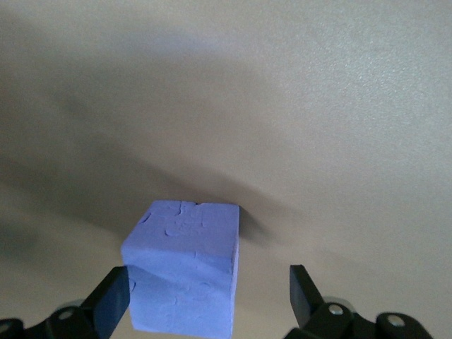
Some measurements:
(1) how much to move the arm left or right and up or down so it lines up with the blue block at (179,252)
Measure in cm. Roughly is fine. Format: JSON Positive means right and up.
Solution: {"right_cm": -1, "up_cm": 2}
